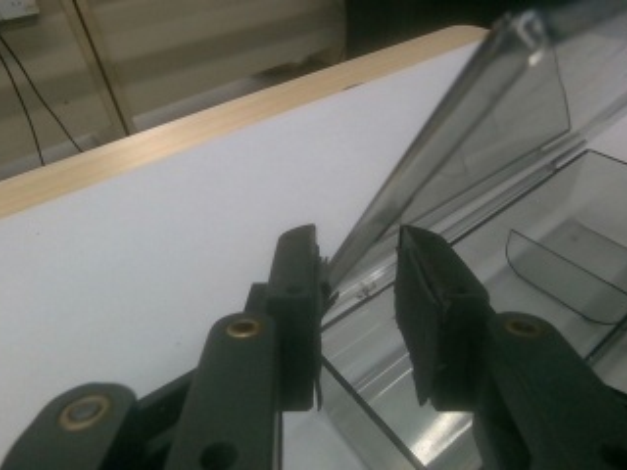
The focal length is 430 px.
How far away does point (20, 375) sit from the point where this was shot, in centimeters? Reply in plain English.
Point (20, 375) is at a depth of 19.5 cm.
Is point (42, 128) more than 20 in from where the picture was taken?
Yes
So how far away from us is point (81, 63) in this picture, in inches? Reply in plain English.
Point (81, 63) is at a depth of 48.0 in.
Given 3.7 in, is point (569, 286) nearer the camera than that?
No
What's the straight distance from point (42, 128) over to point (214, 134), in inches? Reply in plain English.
The straight-line distance between point (42, 128) and point (214, 134) is 44.0 in.
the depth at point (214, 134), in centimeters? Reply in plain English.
Looking through the camera, point (214, 134) is about 40.2 cm away.
